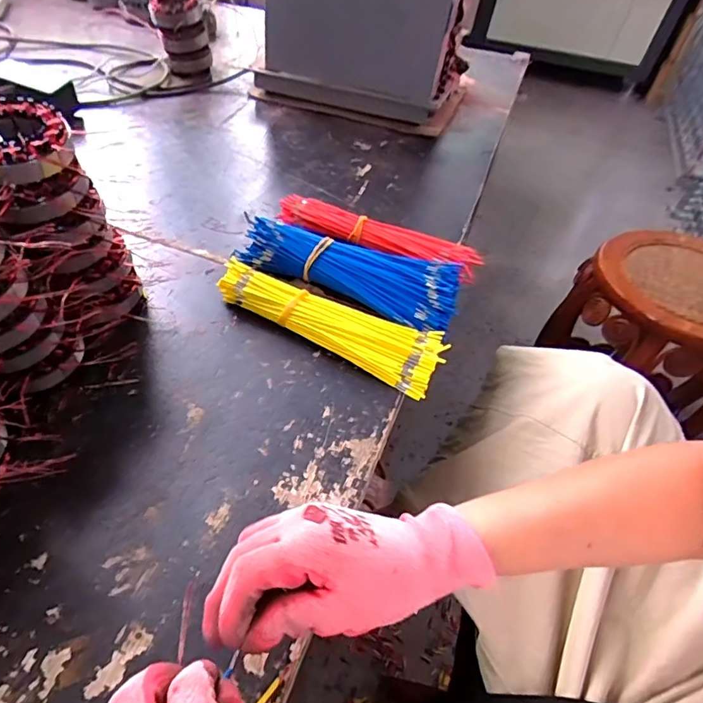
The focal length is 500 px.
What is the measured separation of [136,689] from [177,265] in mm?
436

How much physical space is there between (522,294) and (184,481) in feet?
4.30

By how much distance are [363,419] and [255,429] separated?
0.317ft

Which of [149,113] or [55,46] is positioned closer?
[149,113]

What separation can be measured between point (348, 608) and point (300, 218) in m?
0.47

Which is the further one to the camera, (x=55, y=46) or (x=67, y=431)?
(x=55, y=46)

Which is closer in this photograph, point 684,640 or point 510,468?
point 684,640

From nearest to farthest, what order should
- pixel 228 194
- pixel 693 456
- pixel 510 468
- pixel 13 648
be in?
pixel 13 648 < pixel 693 456 < pixel 510 468 < pixel 228 194

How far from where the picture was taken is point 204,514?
370 mm

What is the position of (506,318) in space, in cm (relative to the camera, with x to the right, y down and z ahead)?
(41.4, -9.0, 141.7)

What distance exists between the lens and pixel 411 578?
10.68 inches

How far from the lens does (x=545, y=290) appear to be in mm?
1538

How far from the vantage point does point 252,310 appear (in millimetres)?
512

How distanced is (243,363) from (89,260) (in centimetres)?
17.4

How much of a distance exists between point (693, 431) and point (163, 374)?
1.00 meters

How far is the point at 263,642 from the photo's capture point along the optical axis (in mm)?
255

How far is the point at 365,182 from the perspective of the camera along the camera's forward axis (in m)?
0.73

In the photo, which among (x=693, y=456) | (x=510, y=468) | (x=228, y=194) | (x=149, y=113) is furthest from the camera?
(x=149, y=113)

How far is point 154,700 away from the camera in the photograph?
0.710 feet

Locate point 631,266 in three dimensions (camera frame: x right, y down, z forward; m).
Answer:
(0.500, -0.152, 0.966)

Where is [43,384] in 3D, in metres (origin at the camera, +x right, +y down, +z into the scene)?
(-0.277, 0.030, 0.416)

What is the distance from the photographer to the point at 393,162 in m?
0.78

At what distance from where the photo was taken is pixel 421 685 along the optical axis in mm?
776
